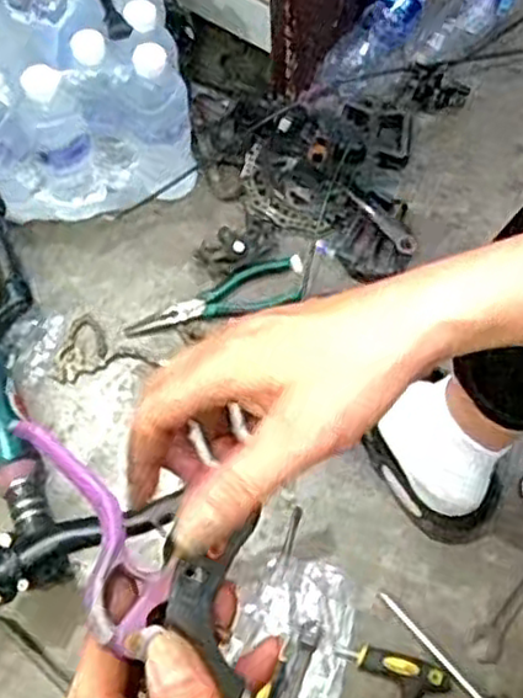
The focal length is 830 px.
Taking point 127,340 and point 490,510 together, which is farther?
point 127,340

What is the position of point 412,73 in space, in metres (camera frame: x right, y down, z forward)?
(0.192, -0.349, 1.009)

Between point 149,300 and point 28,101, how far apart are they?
25.4cm

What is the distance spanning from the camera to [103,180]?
0.934m

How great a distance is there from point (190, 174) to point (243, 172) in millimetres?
68

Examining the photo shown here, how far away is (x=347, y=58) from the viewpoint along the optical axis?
990mm

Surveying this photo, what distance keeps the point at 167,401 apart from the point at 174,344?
1.796ft

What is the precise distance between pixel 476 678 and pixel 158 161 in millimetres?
608

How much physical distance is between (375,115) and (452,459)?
46.5 centimetres

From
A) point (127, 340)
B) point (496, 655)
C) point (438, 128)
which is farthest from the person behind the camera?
point (438, 128)

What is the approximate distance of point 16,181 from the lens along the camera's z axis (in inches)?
35.22

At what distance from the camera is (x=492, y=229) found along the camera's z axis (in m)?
0.959

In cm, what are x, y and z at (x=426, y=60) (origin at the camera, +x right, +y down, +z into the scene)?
(21.0, -36.7, 101.4)

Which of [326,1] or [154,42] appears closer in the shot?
[154,42]

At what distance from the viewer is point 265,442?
339 mm

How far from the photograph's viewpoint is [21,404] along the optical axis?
875 millimetres

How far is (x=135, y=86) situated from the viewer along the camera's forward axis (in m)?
0.816

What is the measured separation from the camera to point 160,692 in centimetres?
32.6

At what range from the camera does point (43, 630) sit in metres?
0.805

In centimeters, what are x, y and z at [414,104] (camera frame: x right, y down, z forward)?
(19.3, -31.0, 101.2)

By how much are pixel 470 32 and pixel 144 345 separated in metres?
0.609

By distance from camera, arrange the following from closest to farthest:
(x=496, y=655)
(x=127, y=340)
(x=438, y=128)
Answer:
(x=496, y=655), (x=127, y=340), (x=438, y=128)

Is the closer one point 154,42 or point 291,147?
point 154,42
